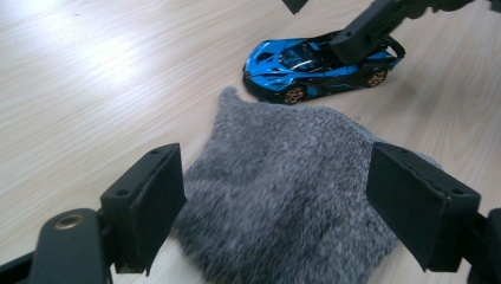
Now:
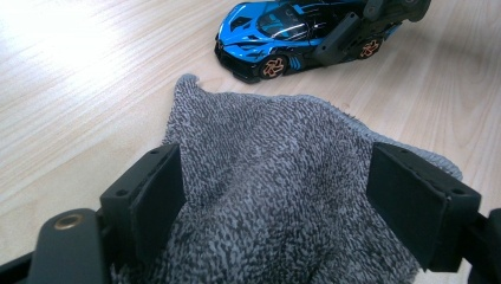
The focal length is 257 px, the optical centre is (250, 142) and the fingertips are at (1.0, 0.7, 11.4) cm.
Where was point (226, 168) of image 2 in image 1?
[259, 159]
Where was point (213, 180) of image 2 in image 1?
[249, 167]
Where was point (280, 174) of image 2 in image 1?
[302, 160]
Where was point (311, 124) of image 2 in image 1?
[327, 127]
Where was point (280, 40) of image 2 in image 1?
[299, 72]
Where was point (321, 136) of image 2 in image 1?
[334, 137]
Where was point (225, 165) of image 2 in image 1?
[258, 156]
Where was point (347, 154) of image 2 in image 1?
[354, 152]
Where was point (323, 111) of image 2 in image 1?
[336, 119]
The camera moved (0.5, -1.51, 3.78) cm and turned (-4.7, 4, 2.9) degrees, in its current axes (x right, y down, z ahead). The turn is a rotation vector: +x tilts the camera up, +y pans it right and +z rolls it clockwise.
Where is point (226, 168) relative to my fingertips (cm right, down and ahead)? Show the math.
Match in image 1: (259, 159)
Lens distortion: small
With the camera's turn undone = (259, 159) rotated by (4.7, -4, -2.9) degrees = (241, 138)
Shift in y = 138 - 168 = -30 px
Pixels from centre = 138 - 142 = -4 px
Depth = (focal length * move down - pixels from centre * move ahead) / shift = (257 * (-1.51) - (-4) * 3.78) / (-30) = (-388.07 - (-15.12)) / (-30) = -372.95 / (-30) = 12.4 cm
Right of the camera = (x - centre x) * depth / focal length = (226 - 250) * 12.4 / 257 = -1.2 cm
Down from the camera = (y - centre y) * depth / focal length = (168 - 142) * 12.4 / 257 = 1.3 cm
Offset = (right, down, depth) - fingertips = (-1.2, 1.3, 12.4) - (1.0, 0.7, 11.4) = (-2.2, 0.6, 1.0) cm
If I closed now, would that point be between the fingertips? maybe
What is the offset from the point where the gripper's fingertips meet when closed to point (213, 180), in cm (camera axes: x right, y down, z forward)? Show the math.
Match in image 1: (249, 167)
Lens distortion: small
With the camera's turn undone = (249, 167) rotated by (4.7, -4, -2.9) degrees = (232, 146)
Shift in y = 146 - 180 = -34 px
Pixels from centre = 146 - 142 = 4 px
Depth = (focal length * move down - pixels from centre * move ahead) / shift = (257 * (-1.51) - 4 * 3.78) / (-34) = (-388.07 - 15.12) / (-34) = -403.19 / (-34) = 11.9 cm
Right of the camera = (x - centre x) * depth / focal length = (213 - 250) * 11.9 / 257 = -1.7 cm
Down from the camera = (y - centre y) * depth / focal length = (180 - 142) * 11.9 / 257 = 1.8 cm
Offset = (right, down, depth) - fingertips = (-1.7, 1.8, 11.9) - (1.0, 0.7, 11.4) = (-2.7, 1.1, 0.5) cm
If I closed now, would that point be between the fingertips? maybe
